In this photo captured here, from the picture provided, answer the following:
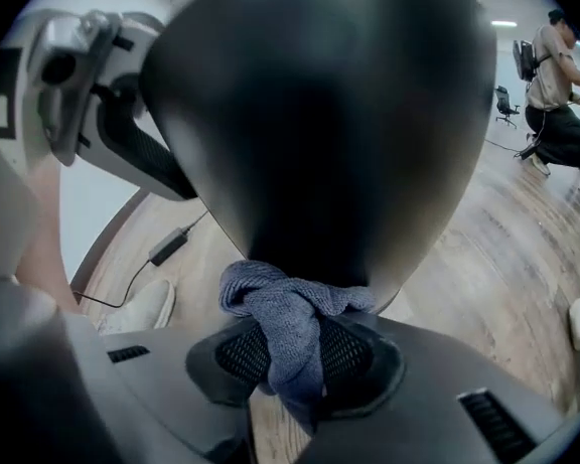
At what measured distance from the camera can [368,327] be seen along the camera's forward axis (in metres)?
0.061

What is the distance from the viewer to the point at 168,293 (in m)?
0.244

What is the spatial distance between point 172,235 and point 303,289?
43.5cm

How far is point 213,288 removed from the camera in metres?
0.256

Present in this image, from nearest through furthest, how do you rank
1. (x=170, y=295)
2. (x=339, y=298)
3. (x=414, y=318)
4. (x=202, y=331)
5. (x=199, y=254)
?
(x=339, y=298) < (x=414, y=318) < (x=202, y=331) < (x=170, y=295) < (x=199, y=254)

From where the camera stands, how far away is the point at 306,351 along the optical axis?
75 millimetres

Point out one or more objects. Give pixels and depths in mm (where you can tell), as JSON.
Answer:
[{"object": "blue-grey cloth", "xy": [290, 308], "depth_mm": 73}, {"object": "wooden floor", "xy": [480, 247]}, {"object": "black trash bin", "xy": [330, 127]}, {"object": "power adapter", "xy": [167, 245], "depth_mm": 343}, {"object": "crouching person", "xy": [561, 106]}]

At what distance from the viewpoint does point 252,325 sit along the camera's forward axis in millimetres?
73

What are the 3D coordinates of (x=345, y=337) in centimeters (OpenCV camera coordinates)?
(2.7, 5.2, 6.4)

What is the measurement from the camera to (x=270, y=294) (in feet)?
0.246

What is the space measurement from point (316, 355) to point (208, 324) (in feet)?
0.683

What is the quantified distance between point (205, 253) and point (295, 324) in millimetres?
320

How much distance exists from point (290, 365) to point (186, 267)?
0.335 metres

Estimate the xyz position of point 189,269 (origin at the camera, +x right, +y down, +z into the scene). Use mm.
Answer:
(-224, 83, 304)

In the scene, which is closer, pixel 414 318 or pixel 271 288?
pixel 271 288

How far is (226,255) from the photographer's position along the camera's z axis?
306 mm

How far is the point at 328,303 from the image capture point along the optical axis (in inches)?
3.11
